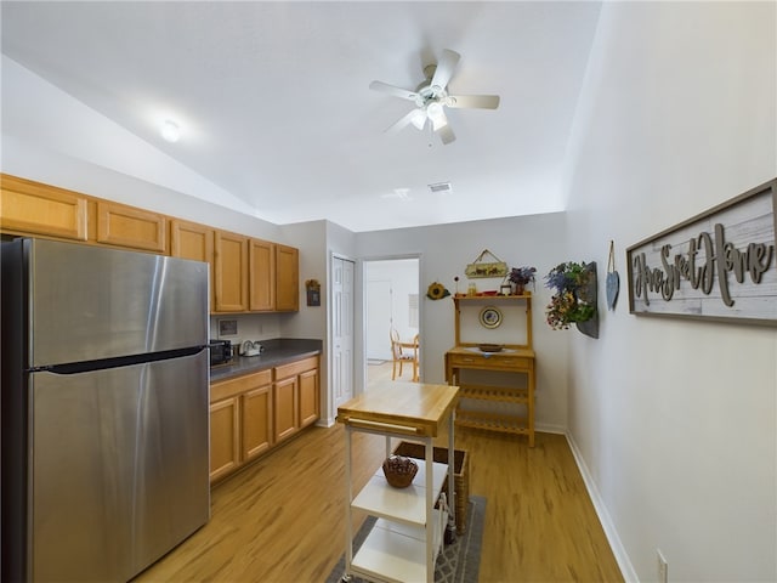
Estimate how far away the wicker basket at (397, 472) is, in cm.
165.1
